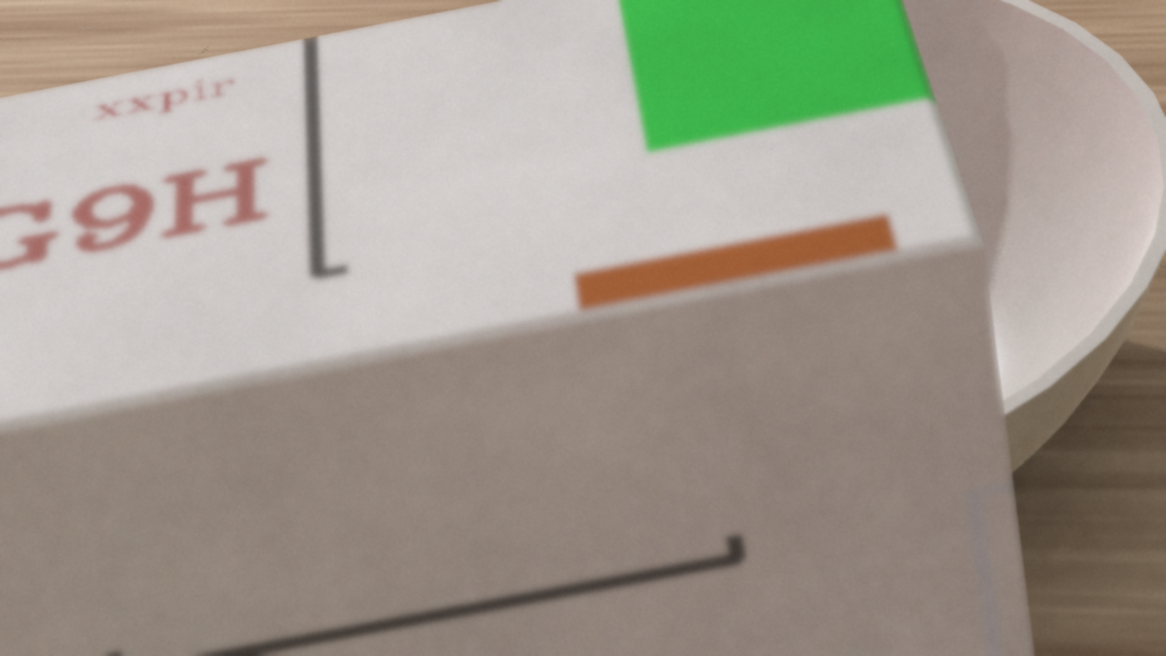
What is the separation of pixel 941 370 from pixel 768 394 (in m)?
0.017

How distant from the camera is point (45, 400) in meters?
0.308

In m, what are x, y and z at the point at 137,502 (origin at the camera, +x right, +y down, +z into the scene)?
(-0.043, 0.017, 0.313)

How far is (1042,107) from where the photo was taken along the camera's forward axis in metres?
0.625

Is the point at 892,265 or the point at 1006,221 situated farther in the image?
the point at 1006,221

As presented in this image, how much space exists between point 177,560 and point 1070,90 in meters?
0.334

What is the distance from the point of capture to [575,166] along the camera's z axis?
1.066 ft

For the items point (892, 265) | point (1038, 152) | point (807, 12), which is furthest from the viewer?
point (1038, 152)

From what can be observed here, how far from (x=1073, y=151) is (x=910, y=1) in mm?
50

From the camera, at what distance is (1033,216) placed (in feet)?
2.043

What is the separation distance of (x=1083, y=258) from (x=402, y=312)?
12.37 inches

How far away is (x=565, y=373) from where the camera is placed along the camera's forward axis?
0.308 m

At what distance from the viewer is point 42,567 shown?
316 millimetres

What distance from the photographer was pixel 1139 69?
701 millimetres

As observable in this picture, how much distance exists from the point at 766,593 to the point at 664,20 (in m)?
0.063

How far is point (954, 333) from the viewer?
309mm

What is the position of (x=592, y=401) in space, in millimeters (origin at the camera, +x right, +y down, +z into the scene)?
(1, 7, 310)

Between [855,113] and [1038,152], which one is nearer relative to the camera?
[855,113]

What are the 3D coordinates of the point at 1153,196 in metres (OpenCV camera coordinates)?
(0.101, -0.023, 0.577)

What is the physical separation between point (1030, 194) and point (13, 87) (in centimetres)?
27.1

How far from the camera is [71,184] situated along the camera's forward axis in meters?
0.339

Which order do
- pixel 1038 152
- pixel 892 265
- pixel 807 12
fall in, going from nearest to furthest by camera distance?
1. pixel 892 265
2. pixel 807 12
3. pixel 1038 152

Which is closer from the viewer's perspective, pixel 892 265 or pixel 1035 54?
pixel 892 265
